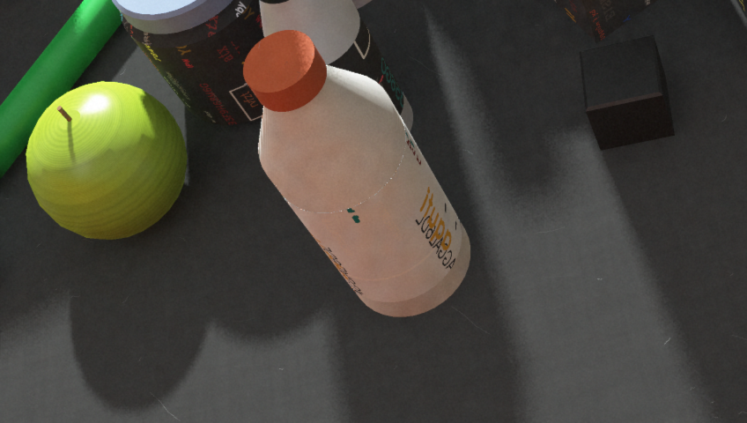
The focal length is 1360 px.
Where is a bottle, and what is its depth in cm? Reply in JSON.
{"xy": [355, 177], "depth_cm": 54.7}
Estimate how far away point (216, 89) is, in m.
0.704
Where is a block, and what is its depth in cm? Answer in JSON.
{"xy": [626, 92], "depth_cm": 61.7}
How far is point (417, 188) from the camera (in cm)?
58.0
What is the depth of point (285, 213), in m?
0.694
